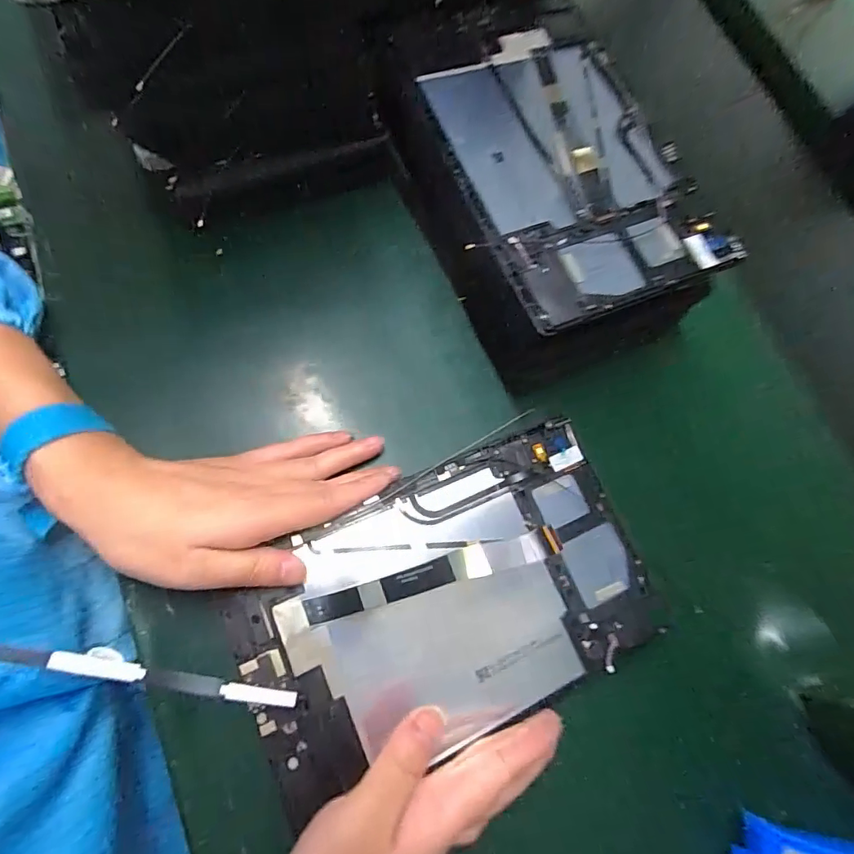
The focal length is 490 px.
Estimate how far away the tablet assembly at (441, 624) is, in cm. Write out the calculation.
Endpoints: (256, 722), (624, 528)
Real size ≈ 24.2 cm
Size in the image = √((624 - 256)² + (722 - 528)²) = 416 px
Distance from the camera = focal length · real size / size in the image = 490 · 24.2 / 416 = 28.5 cm
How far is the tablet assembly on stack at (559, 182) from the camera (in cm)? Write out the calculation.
Endpoints: (502, 36), (631, 307)
Real size ≈ 19.3 cm
Size in the image = √((631 - 502)² + (307 - 36)²) = 300 px
Distance from the camera = focal length · real size / size in the image = 490 · 19.3 / 300 = 31.5 cm
